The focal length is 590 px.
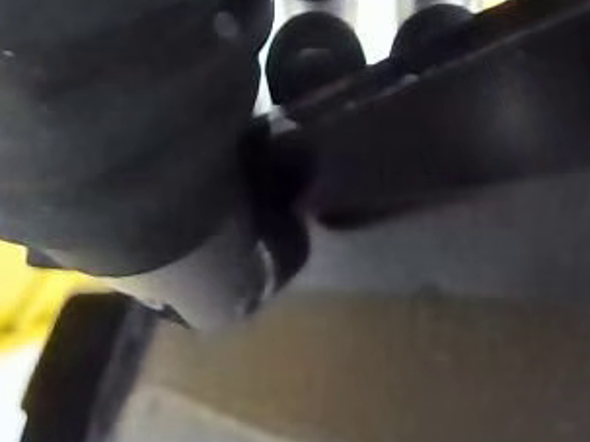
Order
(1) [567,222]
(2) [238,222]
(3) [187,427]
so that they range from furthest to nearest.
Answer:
(3) [187,427]
(2) [238,222]
(1) [567,222]

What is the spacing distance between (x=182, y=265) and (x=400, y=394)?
36 millimetres

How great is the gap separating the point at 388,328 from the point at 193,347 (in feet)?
0.19

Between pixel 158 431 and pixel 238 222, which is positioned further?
pixel 158 431

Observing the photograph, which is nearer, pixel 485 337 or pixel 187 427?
pixel 485 337

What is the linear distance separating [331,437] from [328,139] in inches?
1.93

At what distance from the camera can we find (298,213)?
3.43 inches

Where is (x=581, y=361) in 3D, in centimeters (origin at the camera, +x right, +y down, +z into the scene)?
(3.0, 1.5, 6.2)

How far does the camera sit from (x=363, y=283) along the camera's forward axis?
3.33 inches

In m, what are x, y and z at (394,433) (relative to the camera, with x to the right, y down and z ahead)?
(0.014, 0.030, 0.086)

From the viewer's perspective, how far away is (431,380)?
7.9 cm

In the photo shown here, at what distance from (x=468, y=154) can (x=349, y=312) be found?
35mm

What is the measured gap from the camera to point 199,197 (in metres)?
0.08

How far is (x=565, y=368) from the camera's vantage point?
0.06 meters

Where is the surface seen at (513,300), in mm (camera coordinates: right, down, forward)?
(25, 9, 66)

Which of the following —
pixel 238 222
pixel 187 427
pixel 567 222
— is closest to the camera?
pixel 567 222

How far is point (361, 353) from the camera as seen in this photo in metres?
0.09

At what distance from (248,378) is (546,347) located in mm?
62

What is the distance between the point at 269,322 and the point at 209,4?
5.9cm

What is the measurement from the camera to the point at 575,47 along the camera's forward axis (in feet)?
0.16

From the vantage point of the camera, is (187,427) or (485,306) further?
(187,427)

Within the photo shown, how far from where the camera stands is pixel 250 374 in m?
0.11

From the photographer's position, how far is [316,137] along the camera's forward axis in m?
0.08
